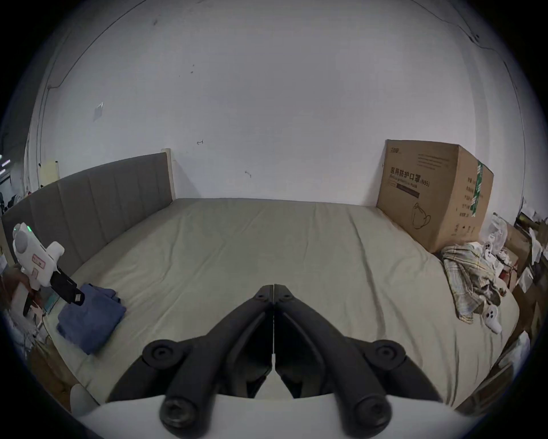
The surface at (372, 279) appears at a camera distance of 397 millimetres.
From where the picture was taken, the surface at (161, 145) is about 930 millimetres away.
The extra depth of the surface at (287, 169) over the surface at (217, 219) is 246 millimetres.
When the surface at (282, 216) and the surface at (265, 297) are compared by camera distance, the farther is the surface at (282, 216).
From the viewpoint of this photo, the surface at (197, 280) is 387 millimetres away.
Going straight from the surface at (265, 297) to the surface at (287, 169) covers 971 millimetres.
